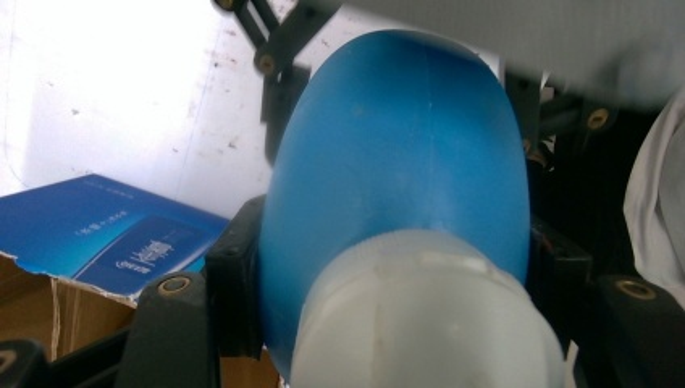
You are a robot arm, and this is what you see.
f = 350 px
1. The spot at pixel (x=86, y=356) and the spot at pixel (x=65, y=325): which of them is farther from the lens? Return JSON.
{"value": "spot at pixel (x=65, y=325)"}
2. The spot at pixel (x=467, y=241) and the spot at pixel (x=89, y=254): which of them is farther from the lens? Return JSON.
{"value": "spot at pixel (x=89, y=254)"}
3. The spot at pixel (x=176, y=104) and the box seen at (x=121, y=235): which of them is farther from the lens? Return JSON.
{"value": "spot at pixel (x=176, y=104)"}
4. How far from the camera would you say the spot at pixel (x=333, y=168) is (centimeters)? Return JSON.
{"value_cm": 7.1}
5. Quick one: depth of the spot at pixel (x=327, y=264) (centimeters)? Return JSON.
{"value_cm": 6.8}
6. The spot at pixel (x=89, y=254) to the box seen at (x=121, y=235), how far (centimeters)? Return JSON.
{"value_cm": 3.6}
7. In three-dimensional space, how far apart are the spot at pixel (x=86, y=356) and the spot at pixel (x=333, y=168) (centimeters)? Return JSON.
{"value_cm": 5.7}
